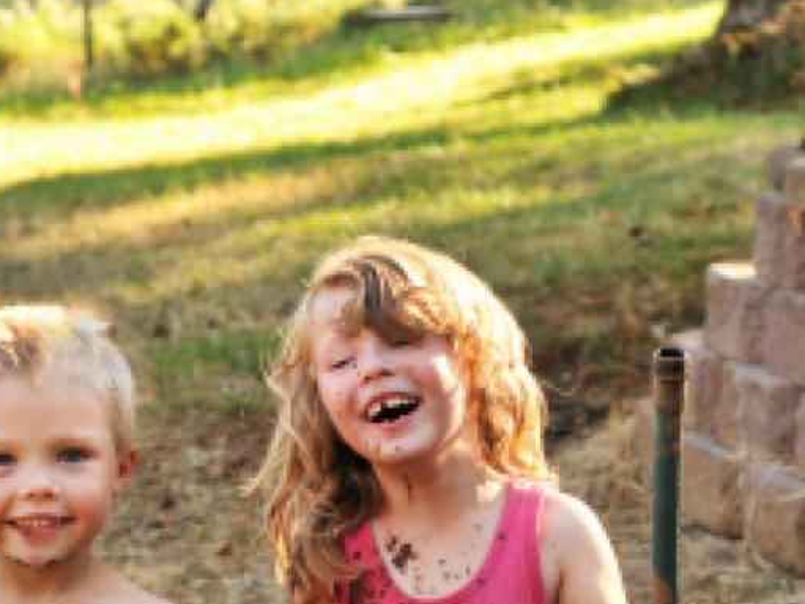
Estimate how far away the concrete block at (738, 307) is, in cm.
892.4
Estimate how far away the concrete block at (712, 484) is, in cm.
901.0
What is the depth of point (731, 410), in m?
8.975
